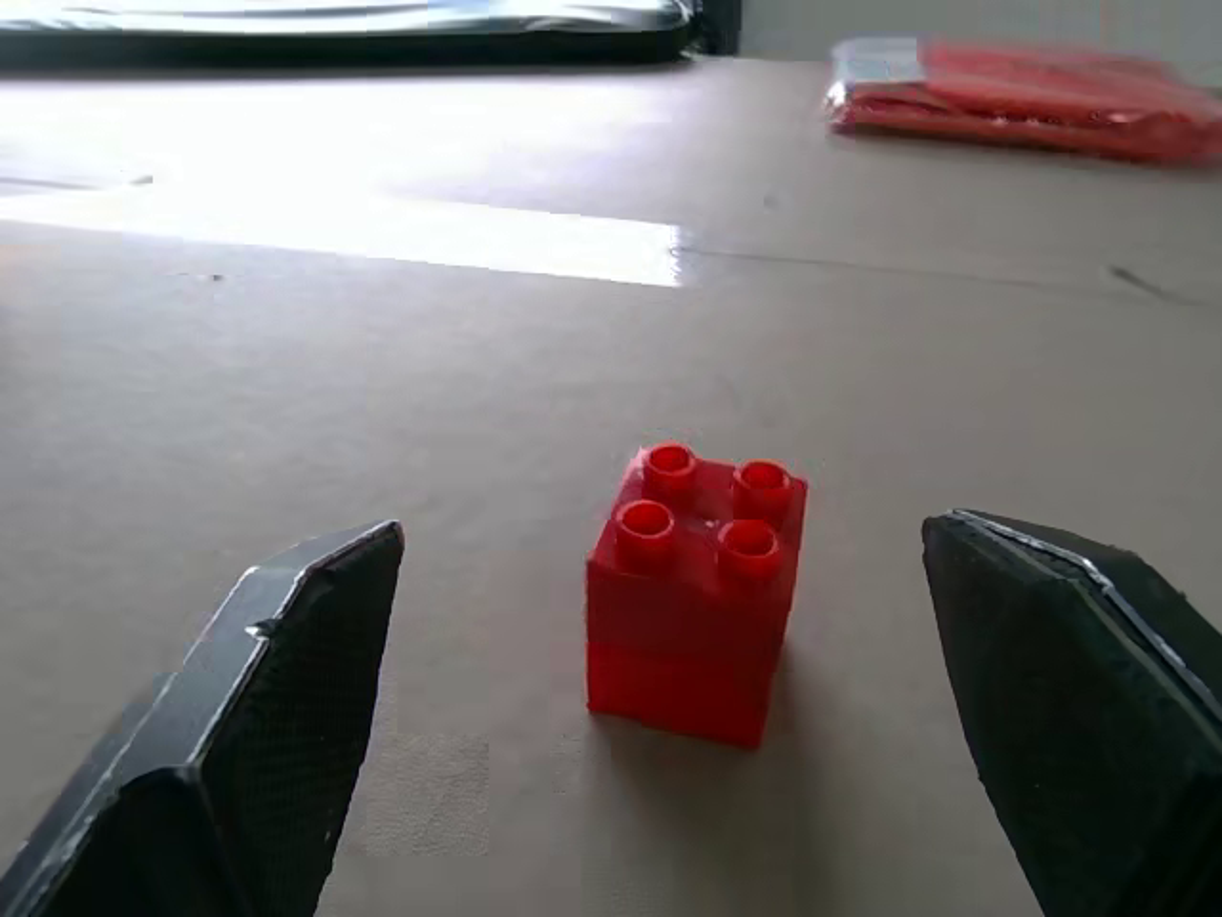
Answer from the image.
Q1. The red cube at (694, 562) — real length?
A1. The maximum extent of the red cube at (694, 562) is roughly 48 millimetres.

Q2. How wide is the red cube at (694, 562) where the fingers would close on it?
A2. Width-wise, the red cube at (694, 562) comes in at 32 millimetres.

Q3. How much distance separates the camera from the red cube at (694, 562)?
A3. The distance from the camera to the red cube at (694, 562) is 120 millimetres.

